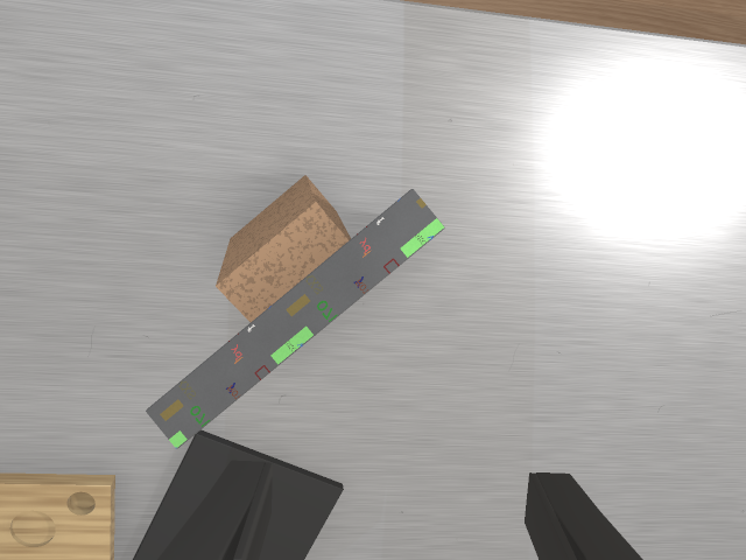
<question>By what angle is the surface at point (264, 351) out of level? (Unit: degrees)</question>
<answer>18</answer>
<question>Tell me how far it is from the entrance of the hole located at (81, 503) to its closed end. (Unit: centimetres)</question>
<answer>1</answer>
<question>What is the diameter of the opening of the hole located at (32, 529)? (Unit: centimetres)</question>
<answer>3</answer>
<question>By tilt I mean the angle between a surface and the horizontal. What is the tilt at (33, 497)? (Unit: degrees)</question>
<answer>0</answer>
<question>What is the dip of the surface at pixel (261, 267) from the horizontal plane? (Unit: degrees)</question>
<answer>0</answer>
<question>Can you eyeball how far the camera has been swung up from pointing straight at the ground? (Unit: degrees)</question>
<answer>18</answer>
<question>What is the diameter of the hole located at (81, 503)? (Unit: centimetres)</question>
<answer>2</answer>
